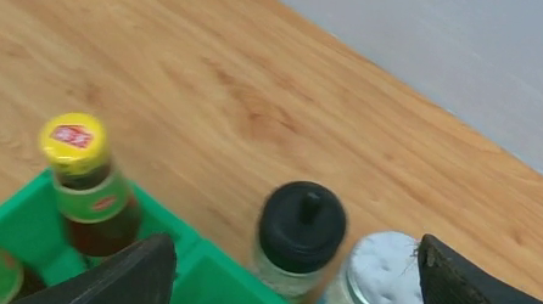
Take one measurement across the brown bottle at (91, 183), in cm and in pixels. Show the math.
Physical span ≈ 3.7 cm
Opposite edges: (58, 199), (118, 171)
Apparent span = √((118 - 58)² + (199 - 171)²) = 66 px
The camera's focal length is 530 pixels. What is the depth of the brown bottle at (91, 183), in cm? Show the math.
Distance = focal length × physical span / apparent span = 530 × 3.7 / 66 = 29.7 cm
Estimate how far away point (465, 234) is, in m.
0.51
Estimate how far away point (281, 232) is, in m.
0.35
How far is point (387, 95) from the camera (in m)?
0.58
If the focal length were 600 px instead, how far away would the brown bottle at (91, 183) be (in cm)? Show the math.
Distance = focal length × physical span / apparent span = 600 × 3.7 / 66 = 33.6 cm
